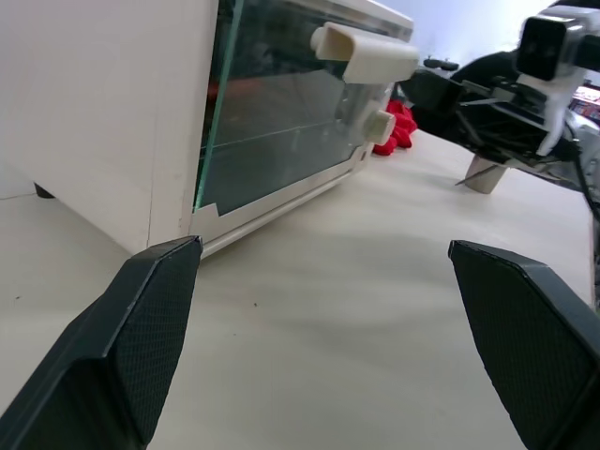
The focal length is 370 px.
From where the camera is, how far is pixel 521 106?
27.5 centimetres

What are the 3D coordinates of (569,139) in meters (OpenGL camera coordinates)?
(0.208, 0.067, -0.280)

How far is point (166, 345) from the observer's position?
7.6 centimetres

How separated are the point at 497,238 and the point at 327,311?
0.270 m

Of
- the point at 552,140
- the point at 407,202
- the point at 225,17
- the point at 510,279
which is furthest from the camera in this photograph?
the point at 407,202

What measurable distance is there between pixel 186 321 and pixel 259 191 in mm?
177

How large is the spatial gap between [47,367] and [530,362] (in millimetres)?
83

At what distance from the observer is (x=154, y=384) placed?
7.0cm

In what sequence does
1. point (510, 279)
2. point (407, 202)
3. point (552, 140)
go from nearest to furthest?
point (510, 279), point (552, 140), point (407, 202)

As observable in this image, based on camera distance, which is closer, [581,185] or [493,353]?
[493,353]

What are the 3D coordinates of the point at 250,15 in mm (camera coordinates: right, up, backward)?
(-22, 97, -168)

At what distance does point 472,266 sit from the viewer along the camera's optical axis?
0.297 feet

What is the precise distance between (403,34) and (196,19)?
0.783 feet

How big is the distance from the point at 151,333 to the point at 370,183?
42.4 cm

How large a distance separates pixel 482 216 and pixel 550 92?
0.758 ft

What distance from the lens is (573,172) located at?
0.974 feet

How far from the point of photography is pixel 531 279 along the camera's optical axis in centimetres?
7.0

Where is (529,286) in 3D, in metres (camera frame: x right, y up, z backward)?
(0.044, -0.012, -0.070)

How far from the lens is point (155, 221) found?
20.8 cm

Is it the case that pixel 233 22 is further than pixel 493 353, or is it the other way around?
pixel 233 22

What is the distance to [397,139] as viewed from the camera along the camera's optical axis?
0.623 meters

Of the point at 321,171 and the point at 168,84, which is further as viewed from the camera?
the point at 321,171

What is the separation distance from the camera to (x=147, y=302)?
0.220 ft
